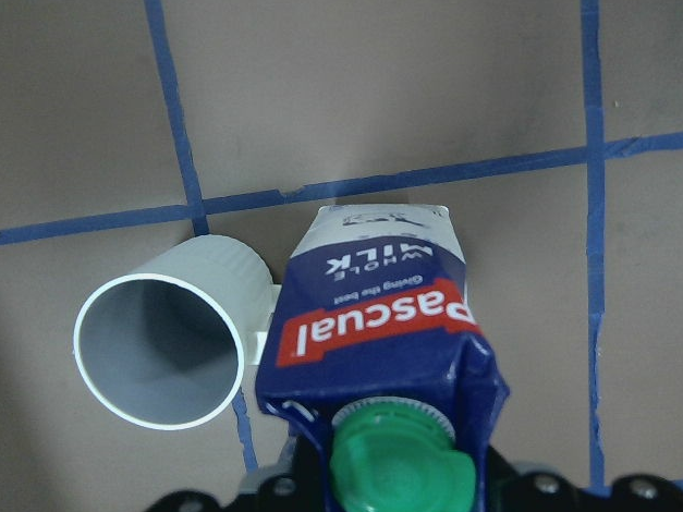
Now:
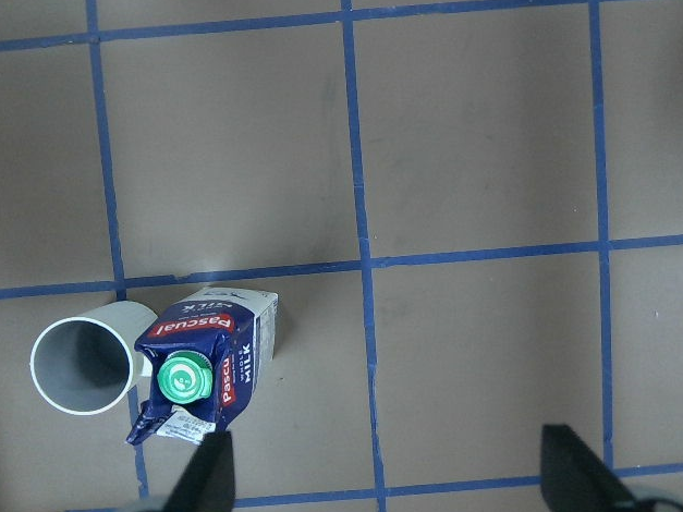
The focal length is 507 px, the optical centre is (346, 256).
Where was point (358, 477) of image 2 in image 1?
[570, 472]
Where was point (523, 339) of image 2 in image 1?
out of view
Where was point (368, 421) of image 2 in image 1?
[586, 397]
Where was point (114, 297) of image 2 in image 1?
[191, 231]
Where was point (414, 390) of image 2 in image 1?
[662, 351]
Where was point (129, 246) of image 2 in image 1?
[204, 148]
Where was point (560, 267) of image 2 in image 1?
out of view
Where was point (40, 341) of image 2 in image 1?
[85, 315]
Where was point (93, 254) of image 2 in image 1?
[150, 164]
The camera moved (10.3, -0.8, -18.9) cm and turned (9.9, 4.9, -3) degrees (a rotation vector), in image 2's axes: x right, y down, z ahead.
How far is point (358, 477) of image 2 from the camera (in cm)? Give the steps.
Same point in image 1: (570, 472)
Lens distortion: small
With the camera's turn undone = (570, 472) rotated by (-9.9, -4.9, 3) degrees = (524, 587)
Parallax in x = 524 - 358 = 166 px
Pixels from centre = 524 - 346 = 178 px
Depth = (focal length * move right - pixels from centre * move ahead) / parallax = (507 * 10.3 - 178 * (-18.9)) / 166 = (5222.1 - (-3364.2)) / 166 = 8586.3 / 166 = 51.7 cm
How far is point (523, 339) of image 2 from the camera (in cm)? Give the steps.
Same point in image 1: out of view, so can't triangulate
Estimated depth: about 51.0 cm
